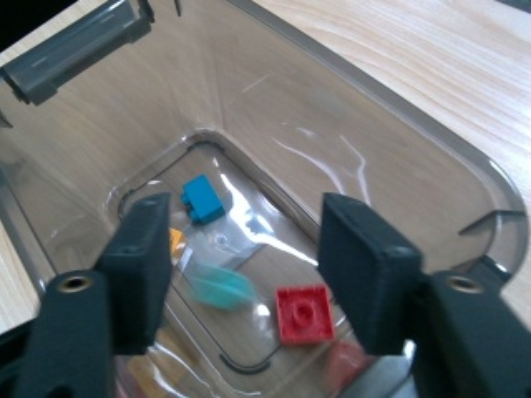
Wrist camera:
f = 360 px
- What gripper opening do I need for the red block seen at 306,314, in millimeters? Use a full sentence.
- Width-wise, the red block seen at 306,314 comes in at 33 millimeters.
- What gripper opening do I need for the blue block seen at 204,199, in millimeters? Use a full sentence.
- Width-wise, the blue block seen at 204,199 comes in at 25 millimeters.
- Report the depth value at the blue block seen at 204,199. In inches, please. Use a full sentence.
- The blue block seen at 204,199 appears at a camera distance of 10.6 inches.
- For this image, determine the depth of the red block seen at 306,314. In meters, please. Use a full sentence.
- The red block seen at 306,314 lies at roughly 0.224 meters from the camera.
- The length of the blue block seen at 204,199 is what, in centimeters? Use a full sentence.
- The physical length of the blue block seen at 204,199 comes to roughly 3.7 centimeters.
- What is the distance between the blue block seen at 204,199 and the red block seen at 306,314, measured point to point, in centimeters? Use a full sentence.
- The red block seen at 306,314 lies at a distance from the blue block seen at 204,199 of about 10.6 centimeters.
